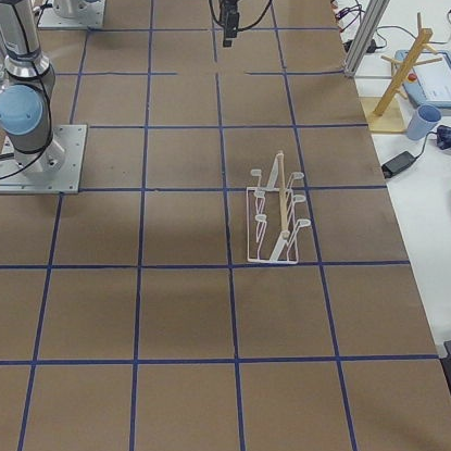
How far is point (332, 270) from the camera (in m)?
1.051
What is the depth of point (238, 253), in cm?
107.6
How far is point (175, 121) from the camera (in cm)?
130.8
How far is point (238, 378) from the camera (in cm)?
92.5
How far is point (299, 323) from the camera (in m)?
0.984
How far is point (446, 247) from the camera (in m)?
1.166
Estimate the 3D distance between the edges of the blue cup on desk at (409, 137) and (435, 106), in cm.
12.4
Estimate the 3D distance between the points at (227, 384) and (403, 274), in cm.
54.1
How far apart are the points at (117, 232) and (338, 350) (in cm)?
63.5
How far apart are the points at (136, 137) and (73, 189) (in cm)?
26.2
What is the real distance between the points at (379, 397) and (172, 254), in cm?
58.5
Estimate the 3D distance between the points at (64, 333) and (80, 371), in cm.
10.1
